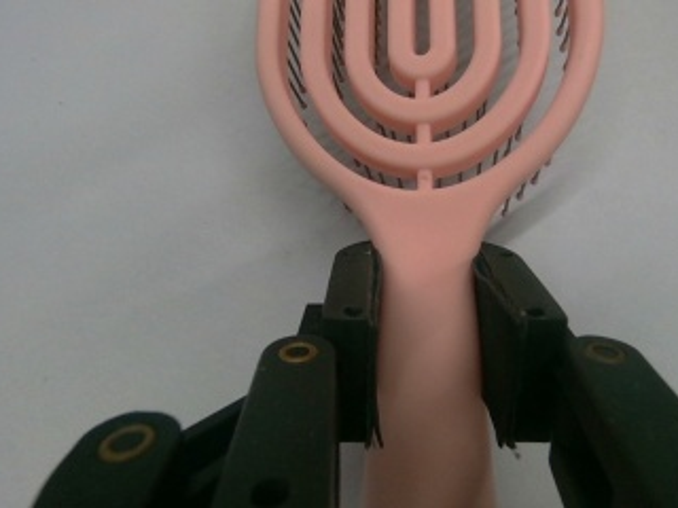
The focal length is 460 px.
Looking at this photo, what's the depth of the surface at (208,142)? 0.133 meters
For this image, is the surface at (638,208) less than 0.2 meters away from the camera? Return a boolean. true
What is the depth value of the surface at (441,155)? 0.084 meters
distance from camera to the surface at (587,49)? 0.081 meters
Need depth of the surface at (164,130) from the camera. 0.135 meters
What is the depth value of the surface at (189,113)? 0.136 meters
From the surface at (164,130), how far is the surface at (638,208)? 0.135 meters
